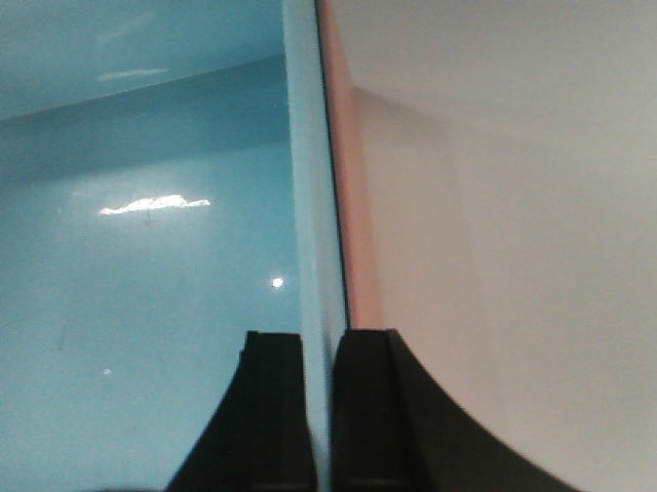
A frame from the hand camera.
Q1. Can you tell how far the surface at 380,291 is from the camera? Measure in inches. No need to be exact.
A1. Approx. 11 inches

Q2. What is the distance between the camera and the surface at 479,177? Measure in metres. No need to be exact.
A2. Approx. 0.29 metres

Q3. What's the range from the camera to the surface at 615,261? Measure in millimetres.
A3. Approx. 260 millimetres

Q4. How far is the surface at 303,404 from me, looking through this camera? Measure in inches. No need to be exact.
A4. Approx. 3 inches

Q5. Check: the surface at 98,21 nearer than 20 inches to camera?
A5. Yes

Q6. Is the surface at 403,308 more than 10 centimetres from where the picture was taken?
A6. Yes

